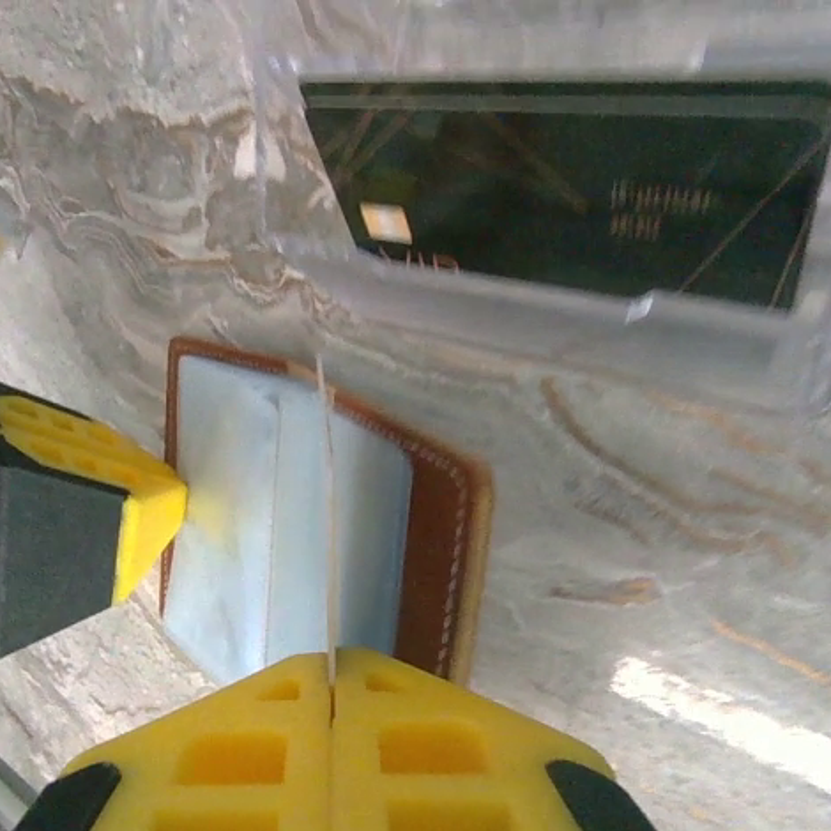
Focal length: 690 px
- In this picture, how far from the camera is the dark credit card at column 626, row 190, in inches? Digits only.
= 4.3
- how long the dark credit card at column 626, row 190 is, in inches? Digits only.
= 3.3
